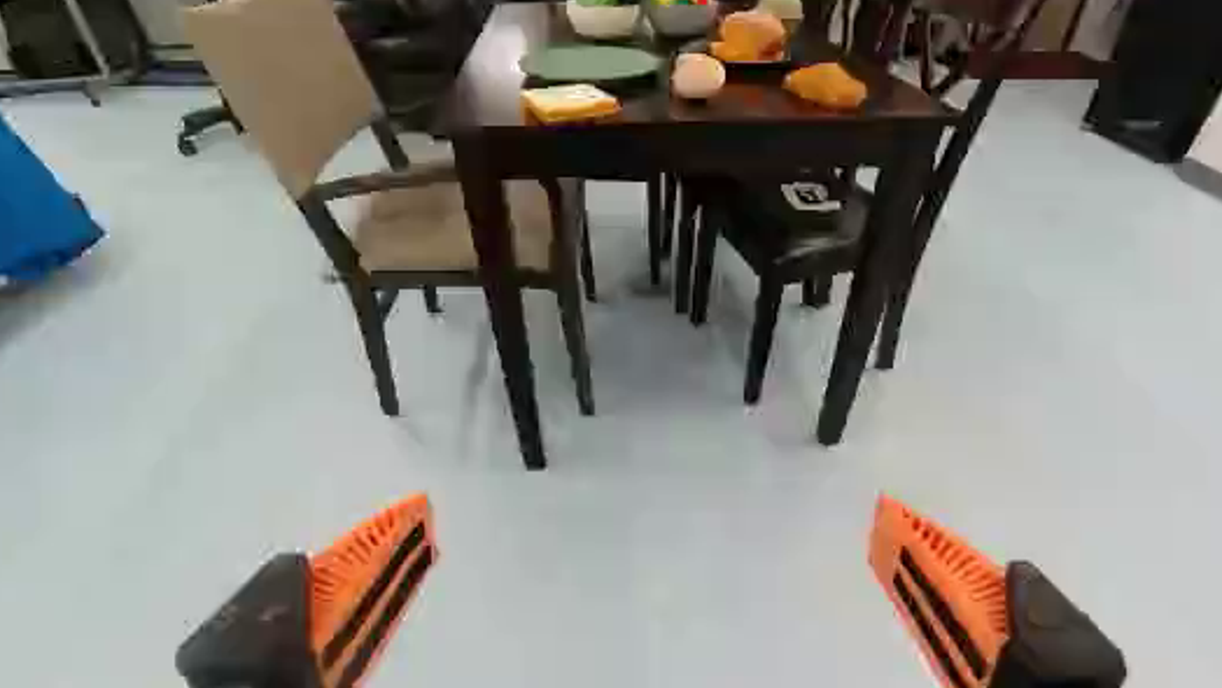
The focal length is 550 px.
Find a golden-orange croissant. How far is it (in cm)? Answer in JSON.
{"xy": [829, 89], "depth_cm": 83.1}
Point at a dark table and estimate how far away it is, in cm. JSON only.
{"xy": [703, 124], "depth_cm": 78.8}
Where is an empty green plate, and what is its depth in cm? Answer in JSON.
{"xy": [588, 64], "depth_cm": 97.3}
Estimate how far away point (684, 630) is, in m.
0.99
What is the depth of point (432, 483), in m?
1.20
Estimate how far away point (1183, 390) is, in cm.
150.4
